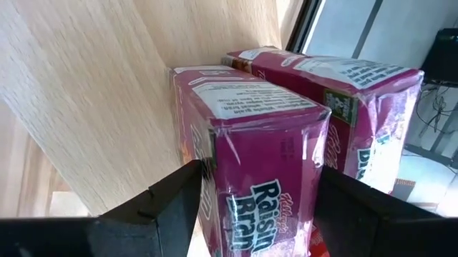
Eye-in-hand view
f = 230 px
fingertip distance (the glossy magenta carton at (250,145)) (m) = 0.039
